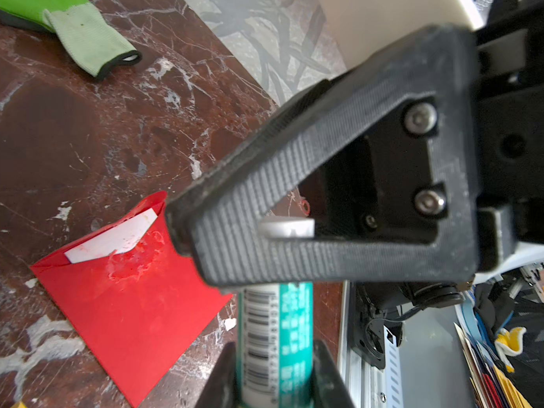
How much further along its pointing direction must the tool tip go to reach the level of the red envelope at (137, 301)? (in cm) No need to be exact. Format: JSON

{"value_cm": 9}

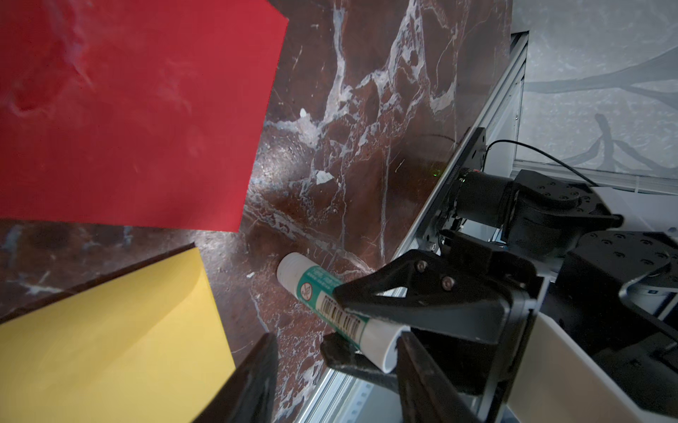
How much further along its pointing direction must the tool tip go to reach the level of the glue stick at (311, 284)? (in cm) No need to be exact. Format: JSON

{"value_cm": 5}

